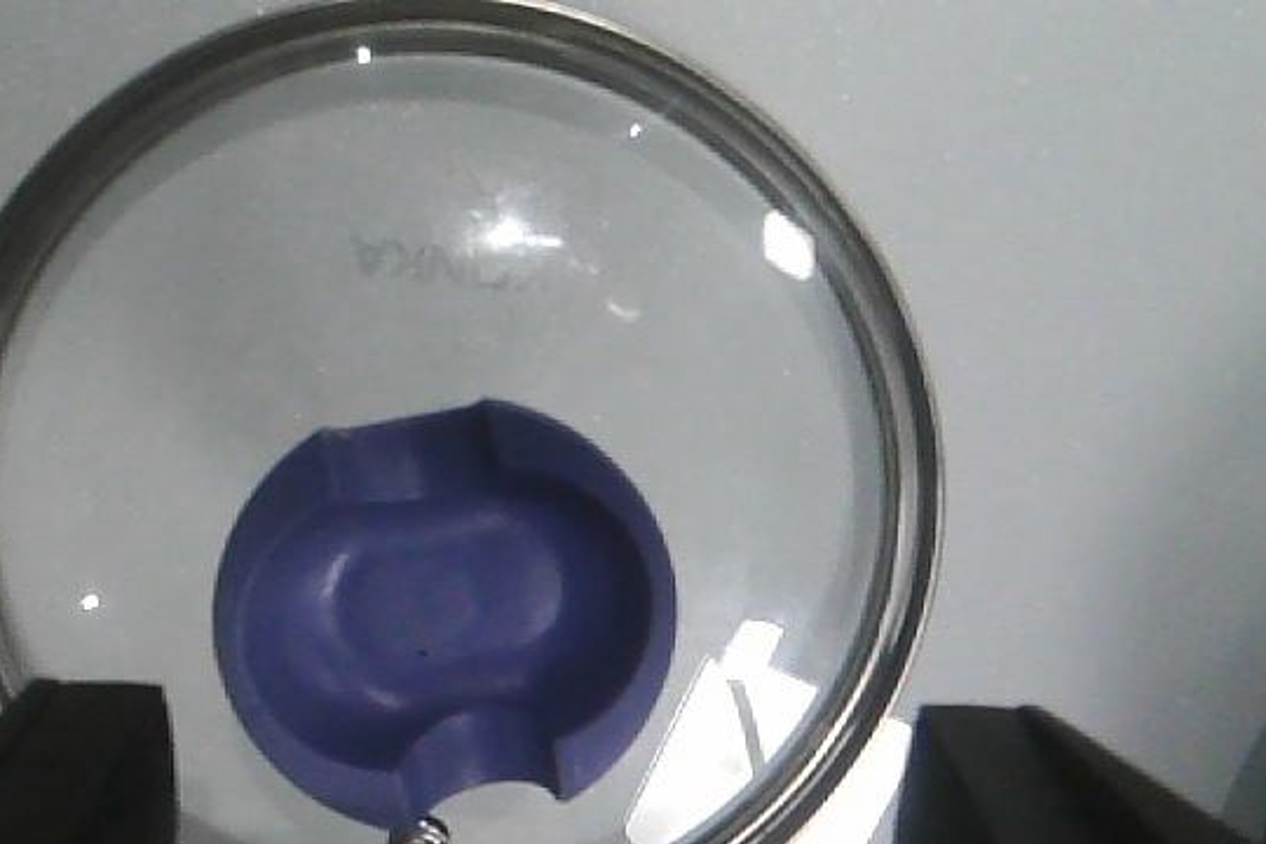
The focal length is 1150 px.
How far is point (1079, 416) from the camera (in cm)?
21.0
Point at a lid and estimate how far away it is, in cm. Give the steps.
Position in the image: (425, 385)
Opposite edges: (85, 119), (781, 842)
Span in the image = √((781 − 85)² + (842 − 119)²) = 1004 px
True span ≈ 17.4 cm
Distance from the camera = focal length × true span / span in the image = 1150 × 17.4 / 1004 = 19.9 cm
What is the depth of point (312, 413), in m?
0.20
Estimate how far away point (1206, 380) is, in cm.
20.9
